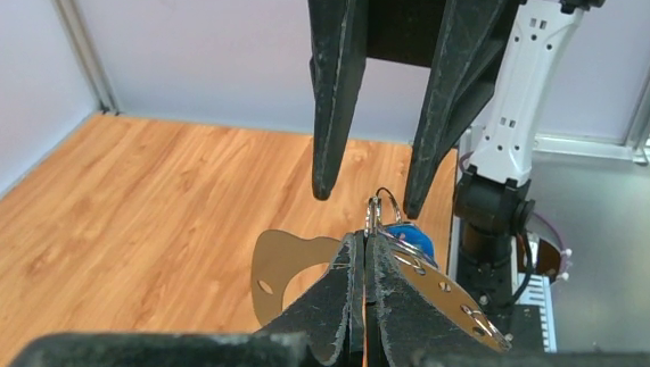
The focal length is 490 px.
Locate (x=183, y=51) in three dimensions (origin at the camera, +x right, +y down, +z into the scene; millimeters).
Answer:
(-258, -244, 934)

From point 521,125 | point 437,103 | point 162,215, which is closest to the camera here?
point 437,103

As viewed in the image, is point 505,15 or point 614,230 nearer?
point 505,15

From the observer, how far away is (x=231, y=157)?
2.824 feet

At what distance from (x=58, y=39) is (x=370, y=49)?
35.45 inches

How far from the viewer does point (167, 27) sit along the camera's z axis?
0.910 metres

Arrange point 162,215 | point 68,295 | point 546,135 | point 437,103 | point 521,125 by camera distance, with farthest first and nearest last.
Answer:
point 546,135
point 162,215
point 68,295
point 521,125
point 437,103

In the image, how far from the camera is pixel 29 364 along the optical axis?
3.5 cm

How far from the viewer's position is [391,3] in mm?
188

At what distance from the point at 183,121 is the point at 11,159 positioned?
305 millimetres

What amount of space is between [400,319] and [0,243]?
814 mm

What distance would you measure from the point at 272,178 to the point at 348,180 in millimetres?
124

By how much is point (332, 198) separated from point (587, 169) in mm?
419

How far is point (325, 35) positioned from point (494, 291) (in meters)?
0.517

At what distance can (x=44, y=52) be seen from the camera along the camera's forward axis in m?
0.903

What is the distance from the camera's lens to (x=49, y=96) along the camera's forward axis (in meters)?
0.923

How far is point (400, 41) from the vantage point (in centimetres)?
20.1

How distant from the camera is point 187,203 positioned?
2.552 ft

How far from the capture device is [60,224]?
30.02 inches

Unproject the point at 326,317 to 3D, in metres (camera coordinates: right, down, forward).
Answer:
(0.000, 0.023, 0.085)

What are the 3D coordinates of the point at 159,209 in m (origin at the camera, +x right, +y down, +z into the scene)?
(-0.249, 0.040, 0.773)

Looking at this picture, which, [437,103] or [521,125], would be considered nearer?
[437,103]

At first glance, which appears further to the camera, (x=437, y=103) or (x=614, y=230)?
(x=614, y=230)
